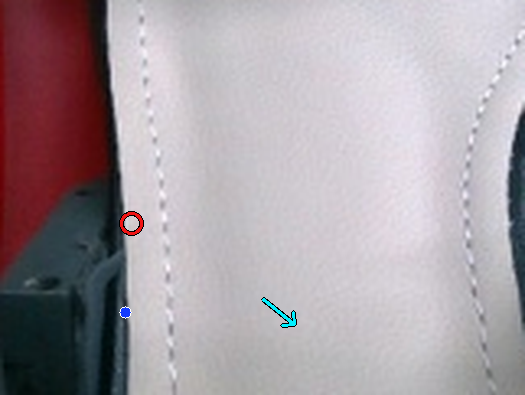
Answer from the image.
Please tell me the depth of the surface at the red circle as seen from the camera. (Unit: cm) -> Roughly 8.5 cm from the viewpoint.
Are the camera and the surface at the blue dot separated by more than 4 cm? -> Yes
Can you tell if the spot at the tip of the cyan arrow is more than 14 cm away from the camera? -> No
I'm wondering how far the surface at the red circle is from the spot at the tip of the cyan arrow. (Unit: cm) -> Around 2.3 cm.
